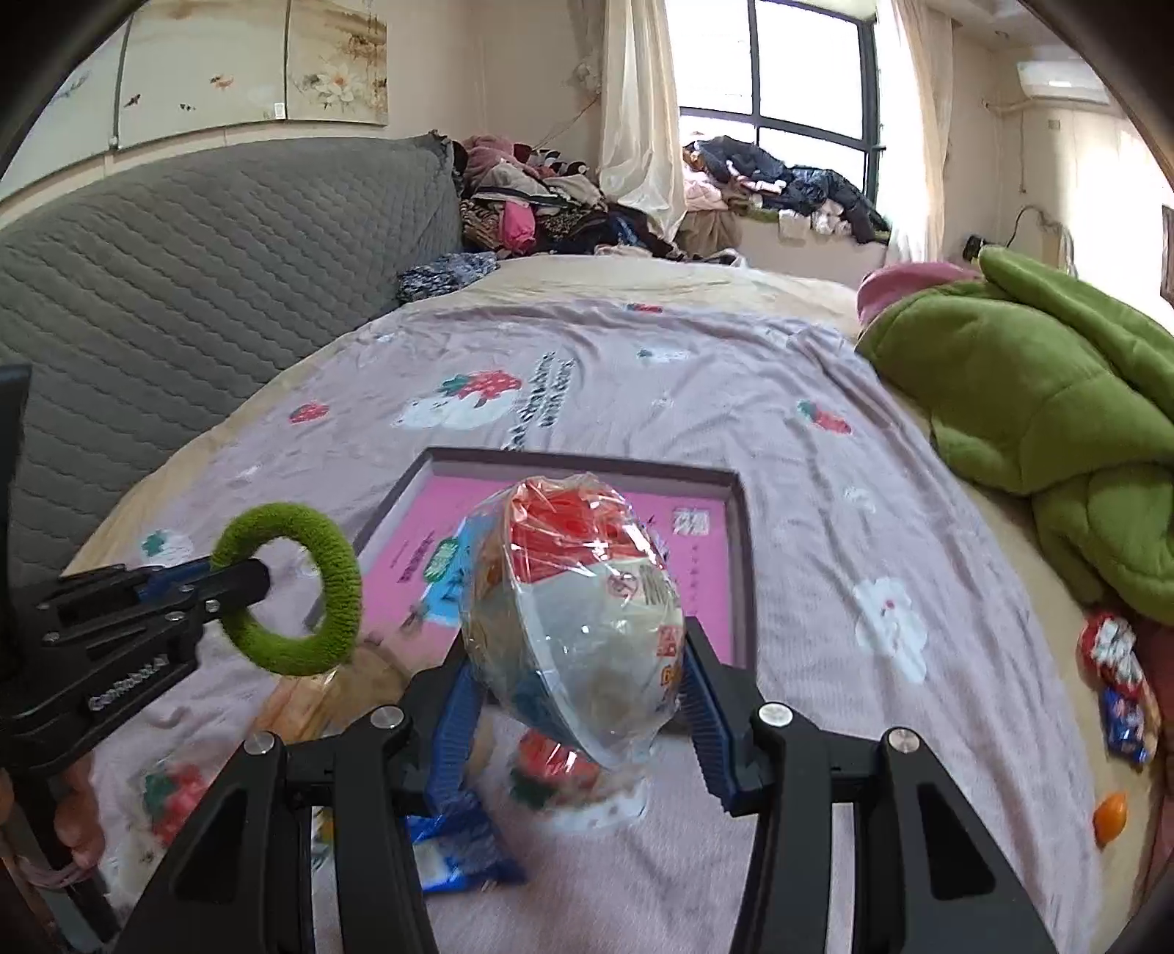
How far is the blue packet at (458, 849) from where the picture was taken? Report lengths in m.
It's about 0.164 metres away.

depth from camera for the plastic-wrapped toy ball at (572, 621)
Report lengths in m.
Close to 0.082 metres.

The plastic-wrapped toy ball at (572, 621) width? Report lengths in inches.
About 1.9 inches.

